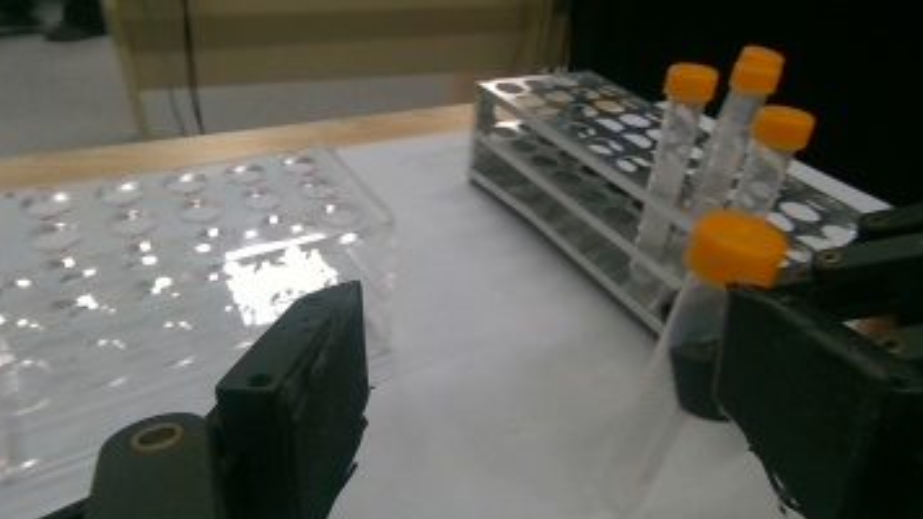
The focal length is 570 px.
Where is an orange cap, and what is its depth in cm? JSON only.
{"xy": [735, 253], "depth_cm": 12.6}
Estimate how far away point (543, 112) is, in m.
0.338
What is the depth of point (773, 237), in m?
0.130
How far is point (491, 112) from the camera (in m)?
0.380
